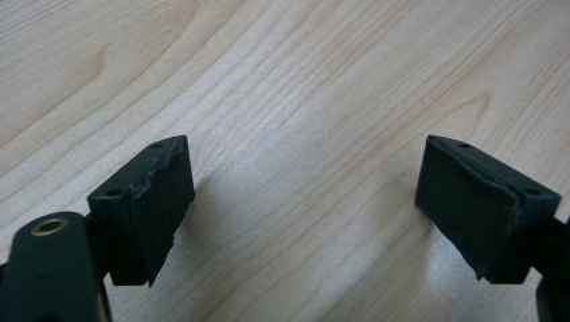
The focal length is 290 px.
more distant: the point at column 108, row 219 or the point at column 230, row 305	the point at column 230, row 305
3D distance between the point at column 230, row 305 and the point at column 256, row 63	9.5cm
depth of the point at column 32, row 192	10.3cm
camera depth of the point at column 230, row 205	10.2cm
camera proximity the point at column 378, row 247 vs the point at column 256, row 63	the point at column 378, row 247
depth at the point at column 184, row 290	9.1cm
